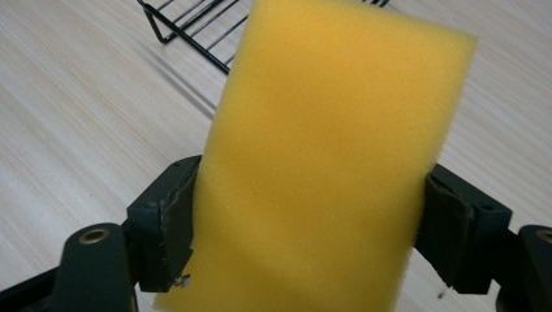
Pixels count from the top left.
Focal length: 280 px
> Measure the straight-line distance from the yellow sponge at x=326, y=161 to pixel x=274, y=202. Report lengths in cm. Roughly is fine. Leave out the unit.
2
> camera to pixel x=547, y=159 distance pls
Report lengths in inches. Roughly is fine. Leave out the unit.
9
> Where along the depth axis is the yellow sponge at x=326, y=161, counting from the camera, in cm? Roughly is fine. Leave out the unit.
8
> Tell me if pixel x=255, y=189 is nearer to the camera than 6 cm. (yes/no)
no
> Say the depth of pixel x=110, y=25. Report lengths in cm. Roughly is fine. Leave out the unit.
24
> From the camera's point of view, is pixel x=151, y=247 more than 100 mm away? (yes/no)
no
